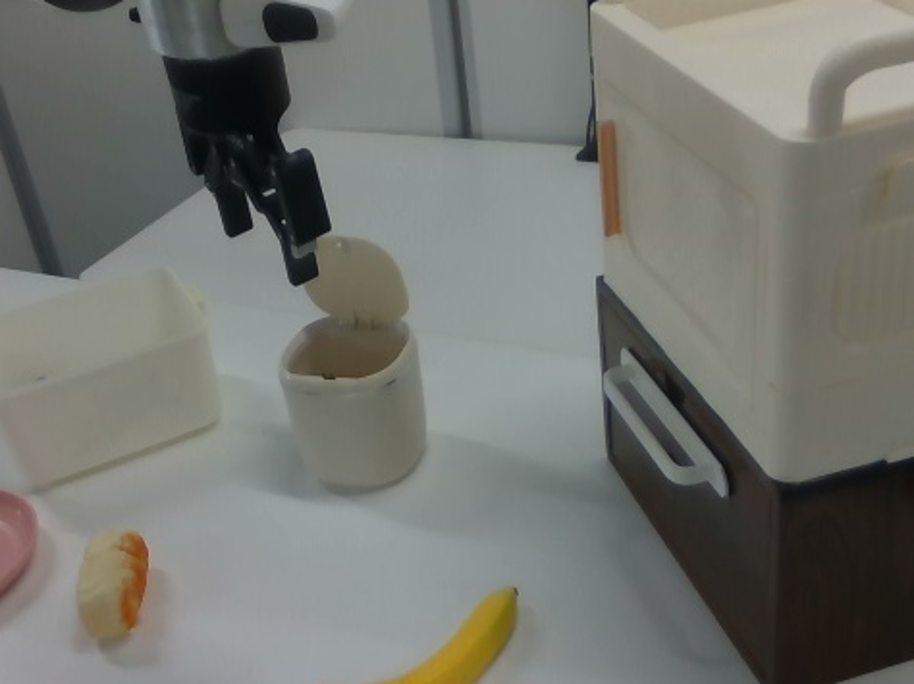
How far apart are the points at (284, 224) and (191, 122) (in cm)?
8.8
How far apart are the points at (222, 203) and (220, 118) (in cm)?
12.2
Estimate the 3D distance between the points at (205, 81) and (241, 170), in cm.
6.9
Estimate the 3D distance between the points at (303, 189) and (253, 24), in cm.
10.8
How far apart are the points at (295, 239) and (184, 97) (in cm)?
11.4
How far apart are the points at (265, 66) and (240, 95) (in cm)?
2.4
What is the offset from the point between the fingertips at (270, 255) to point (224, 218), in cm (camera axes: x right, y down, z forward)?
-3.6, -2.9, 1.3
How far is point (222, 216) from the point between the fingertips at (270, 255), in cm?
5.0
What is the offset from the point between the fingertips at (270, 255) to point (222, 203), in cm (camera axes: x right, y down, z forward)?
-3.6, -3.9, 0.6
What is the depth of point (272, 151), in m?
0.76
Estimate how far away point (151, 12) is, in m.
0.70
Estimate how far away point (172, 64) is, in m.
0.74
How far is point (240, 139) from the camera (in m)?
0.77
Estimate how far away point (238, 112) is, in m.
0.74
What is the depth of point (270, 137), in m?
0.76
